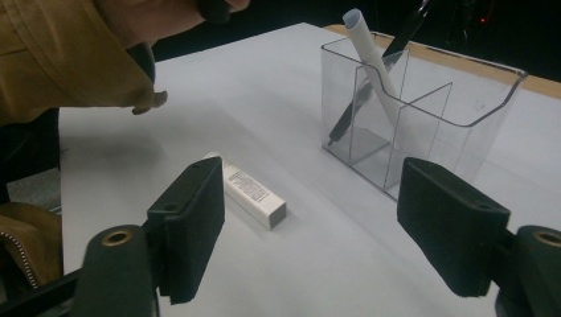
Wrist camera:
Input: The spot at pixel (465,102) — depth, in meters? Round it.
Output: ~0.21m
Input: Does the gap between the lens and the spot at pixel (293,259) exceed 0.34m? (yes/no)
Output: no
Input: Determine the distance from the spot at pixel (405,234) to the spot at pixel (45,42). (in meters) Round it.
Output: ~0.31m
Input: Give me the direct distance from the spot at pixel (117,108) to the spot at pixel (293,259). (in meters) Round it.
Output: ~0.33m
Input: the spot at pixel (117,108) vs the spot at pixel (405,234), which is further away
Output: the spot at pixel (117,108)
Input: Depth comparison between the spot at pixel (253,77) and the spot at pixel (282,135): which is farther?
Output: the spot at pixel (253,77)
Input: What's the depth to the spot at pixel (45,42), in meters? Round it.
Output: ~0.22m
